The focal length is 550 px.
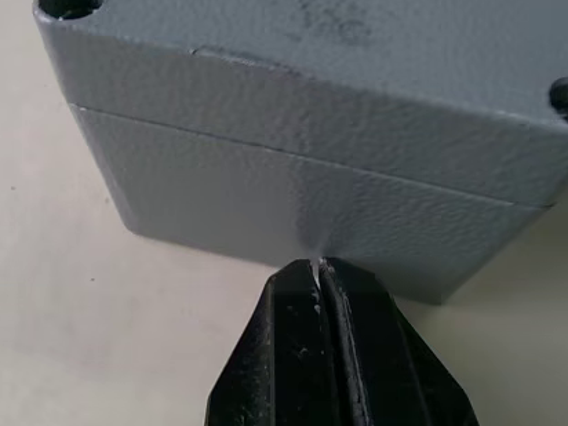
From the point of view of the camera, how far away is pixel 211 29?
65mm

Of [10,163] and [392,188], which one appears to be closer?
[392,188]

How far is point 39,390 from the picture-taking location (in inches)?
3.87

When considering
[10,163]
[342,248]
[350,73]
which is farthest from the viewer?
[10,163]

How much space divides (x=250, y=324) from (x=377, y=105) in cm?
3.6

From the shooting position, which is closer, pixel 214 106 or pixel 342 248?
pixel 214 106

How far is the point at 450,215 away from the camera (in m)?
0.079

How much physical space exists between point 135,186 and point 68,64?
30 mm

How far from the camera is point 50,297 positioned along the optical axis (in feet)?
0.349

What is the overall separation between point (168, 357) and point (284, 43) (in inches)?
2.55

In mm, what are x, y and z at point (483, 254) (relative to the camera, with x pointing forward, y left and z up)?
(87, -32, -7)

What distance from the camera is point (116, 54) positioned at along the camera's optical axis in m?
0.065

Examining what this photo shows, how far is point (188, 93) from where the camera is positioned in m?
0.068

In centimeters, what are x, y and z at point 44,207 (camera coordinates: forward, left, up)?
(11.5, 5.1, 0.1)

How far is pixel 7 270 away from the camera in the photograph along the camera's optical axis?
0.108 m

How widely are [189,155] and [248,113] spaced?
0.014 meters

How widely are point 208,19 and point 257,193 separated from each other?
2.8cm

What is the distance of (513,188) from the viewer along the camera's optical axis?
0.071 m

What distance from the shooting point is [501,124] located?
0.063m

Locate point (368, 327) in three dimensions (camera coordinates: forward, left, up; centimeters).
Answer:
(7.4, -1.1, -1.5)

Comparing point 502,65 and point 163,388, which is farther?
point 163,388

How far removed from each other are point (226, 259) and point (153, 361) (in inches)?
0.96

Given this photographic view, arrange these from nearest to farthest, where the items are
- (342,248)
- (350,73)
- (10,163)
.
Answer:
(350,73), (342,248), (10,163)
